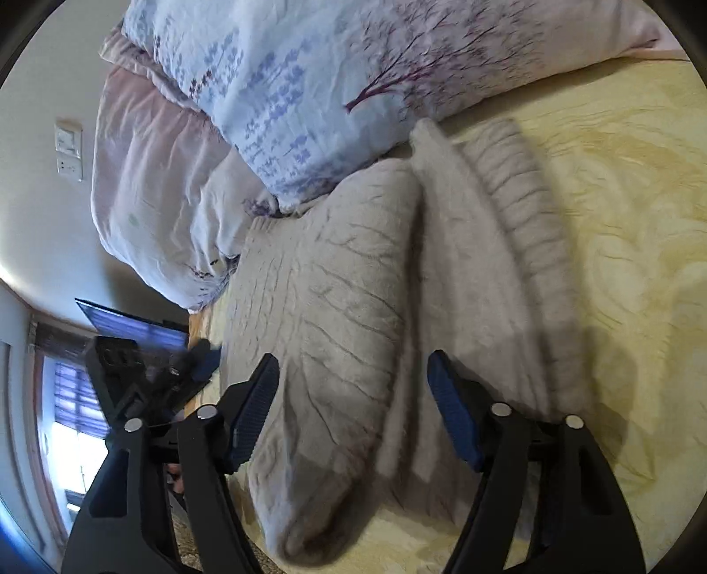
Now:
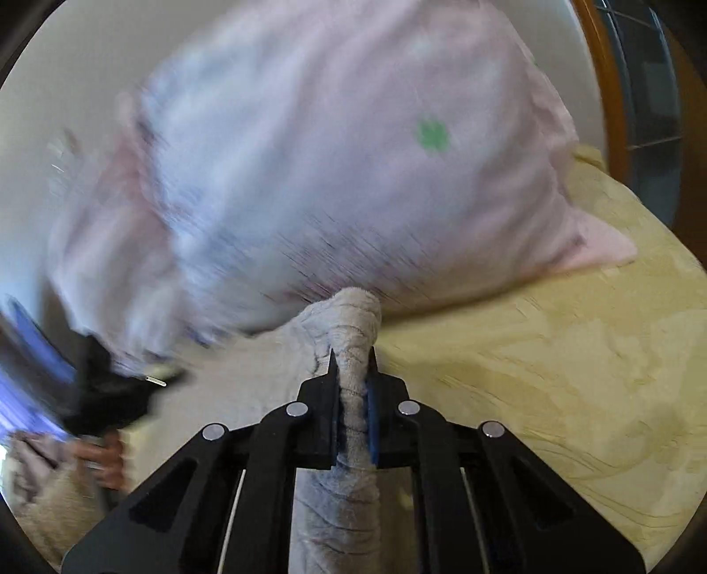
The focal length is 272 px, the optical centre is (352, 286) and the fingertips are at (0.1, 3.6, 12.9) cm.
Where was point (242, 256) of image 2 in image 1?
[289, 70]
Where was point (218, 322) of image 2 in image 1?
[289, 172]
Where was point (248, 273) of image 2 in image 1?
[302, 88]
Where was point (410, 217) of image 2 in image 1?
out of view
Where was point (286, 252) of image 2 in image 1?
[343, 38]
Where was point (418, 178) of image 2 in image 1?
out of view
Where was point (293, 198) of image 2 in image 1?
out of view
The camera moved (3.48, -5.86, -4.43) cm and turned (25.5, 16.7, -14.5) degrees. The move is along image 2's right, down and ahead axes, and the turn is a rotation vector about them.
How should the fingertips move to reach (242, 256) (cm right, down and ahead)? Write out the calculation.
In image 1: (289, 70)
Lens distortion: too large to triangulate
Depth ~ 21.3 cm
Right of the camera ~ -9.2 cm
Down from the camera ~ -2.5 cm
Offset = (right, down, depth) - fingertips = (-9.2, -2.5, 21.3) - (0.1, 3.6, 12.9) = (-9.3, -6.1, 8.4) cm
Would closing now pinch that exact spot? no
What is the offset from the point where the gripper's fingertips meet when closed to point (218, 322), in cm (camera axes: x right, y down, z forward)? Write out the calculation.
In image 1: (289, 172)
Lens distortion: too large to triangulate
Depth ~ 26.0 cm
Right of the camera ~ -14.1 cm
Down from the camera ~ 3.7 cm
Offset = (right, down, depth) - fingertips = (-14.1, 3.7, 26.0) - (0.1, 3.6, 12.9) = (-14.2, 0.1, 13.1) cm
Would closing now pinch that exact spot? no
